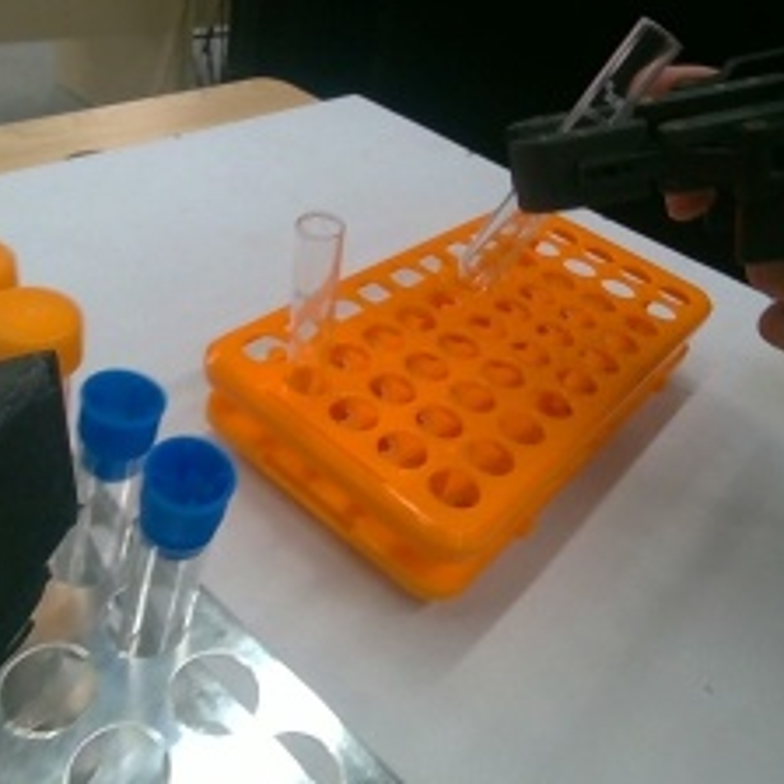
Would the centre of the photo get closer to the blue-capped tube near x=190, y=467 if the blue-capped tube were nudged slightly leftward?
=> No.
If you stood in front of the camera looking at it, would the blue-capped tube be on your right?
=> Yes.
